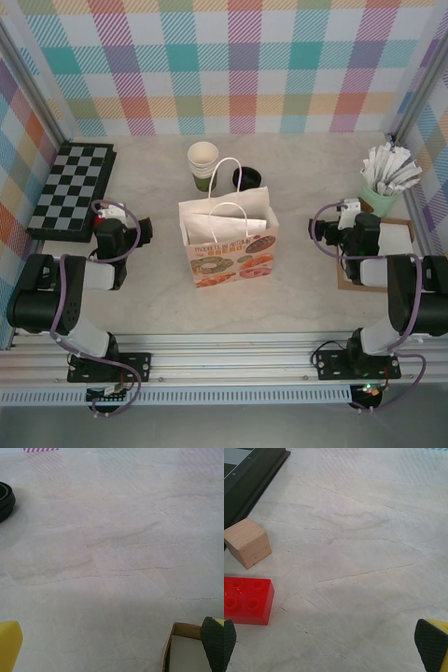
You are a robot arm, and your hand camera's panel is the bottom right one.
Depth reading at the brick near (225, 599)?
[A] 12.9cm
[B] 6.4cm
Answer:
[A] 12.9cm
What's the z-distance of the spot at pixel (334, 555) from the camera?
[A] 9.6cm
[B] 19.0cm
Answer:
[B] 19.0cm
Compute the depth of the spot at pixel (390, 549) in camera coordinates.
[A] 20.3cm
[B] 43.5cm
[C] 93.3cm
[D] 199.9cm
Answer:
[A] 20.3cm
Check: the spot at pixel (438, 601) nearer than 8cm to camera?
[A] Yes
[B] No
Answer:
[B] No
